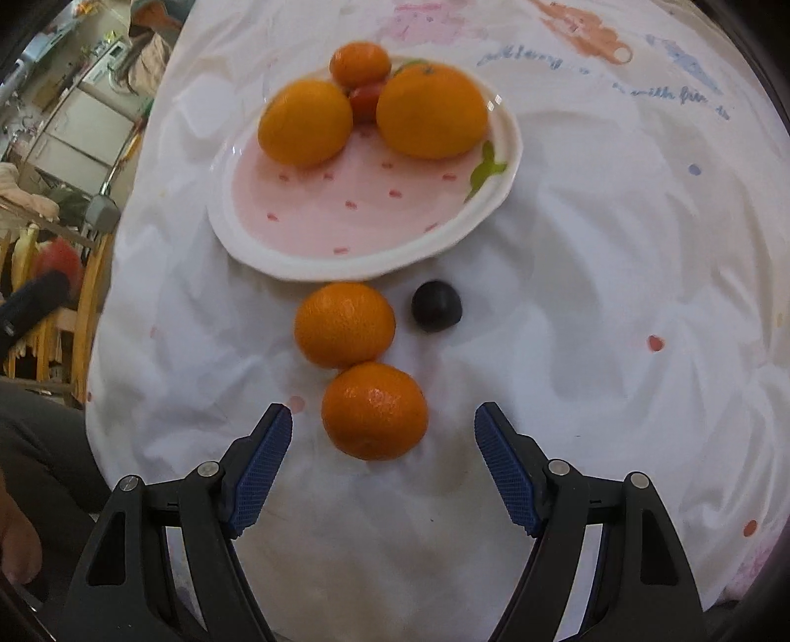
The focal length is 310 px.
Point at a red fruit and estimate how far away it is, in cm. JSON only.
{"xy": [363, 99], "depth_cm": 15.7}
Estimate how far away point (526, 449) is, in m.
0.081
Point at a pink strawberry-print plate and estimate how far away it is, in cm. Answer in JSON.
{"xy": [363, 215], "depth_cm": 16.6}
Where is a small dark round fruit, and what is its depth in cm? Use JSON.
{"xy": [437, 310], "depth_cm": 13.5}
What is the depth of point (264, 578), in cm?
12.4
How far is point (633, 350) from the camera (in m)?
0.106
